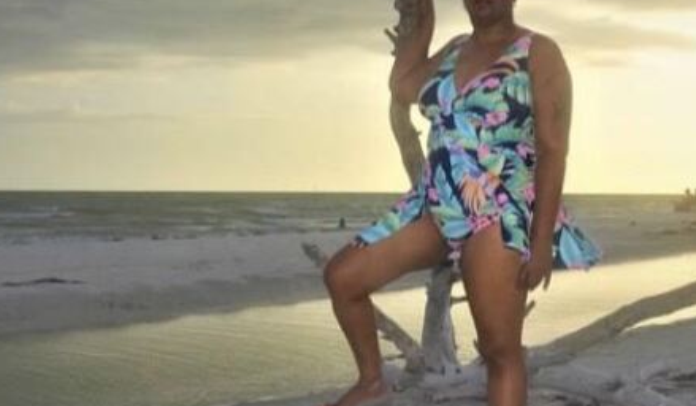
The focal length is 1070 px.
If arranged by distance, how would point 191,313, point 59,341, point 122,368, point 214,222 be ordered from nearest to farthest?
1. point 122,368
2. point 59,341
3. point 191,313
4. point 214,222

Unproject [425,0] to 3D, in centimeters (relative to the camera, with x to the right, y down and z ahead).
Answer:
(34, -90, 471)

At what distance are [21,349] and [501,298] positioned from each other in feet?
30.2

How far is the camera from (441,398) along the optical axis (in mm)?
6404

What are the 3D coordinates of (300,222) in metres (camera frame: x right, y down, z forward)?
(-2.21, 0.92, 51.68)

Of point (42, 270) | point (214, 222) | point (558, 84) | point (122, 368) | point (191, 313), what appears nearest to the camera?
point (558, 84)

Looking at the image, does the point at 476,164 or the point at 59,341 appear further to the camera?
the point at 59,341

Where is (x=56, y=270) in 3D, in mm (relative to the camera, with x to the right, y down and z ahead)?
(-5194, 1188, 20103)

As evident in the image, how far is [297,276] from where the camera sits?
2126cm

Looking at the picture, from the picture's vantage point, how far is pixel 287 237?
31209mm

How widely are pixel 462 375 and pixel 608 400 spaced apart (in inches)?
33.5

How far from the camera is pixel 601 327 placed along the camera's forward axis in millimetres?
6234

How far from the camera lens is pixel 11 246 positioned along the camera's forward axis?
2537 centimetres

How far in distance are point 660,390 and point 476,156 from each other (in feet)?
11.7

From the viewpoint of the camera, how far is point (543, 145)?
13.1ft

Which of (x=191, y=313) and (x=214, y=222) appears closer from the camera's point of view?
(x=191, y=313)

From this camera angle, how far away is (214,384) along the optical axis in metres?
9.71

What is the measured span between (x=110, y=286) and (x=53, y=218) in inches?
1470

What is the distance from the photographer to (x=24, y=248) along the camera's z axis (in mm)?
24860

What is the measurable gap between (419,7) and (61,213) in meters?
57.7

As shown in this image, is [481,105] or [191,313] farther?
[191,313]

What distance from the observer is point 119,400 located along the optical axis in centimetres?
903

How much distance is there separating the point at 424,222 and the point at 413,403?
2856 millimetres
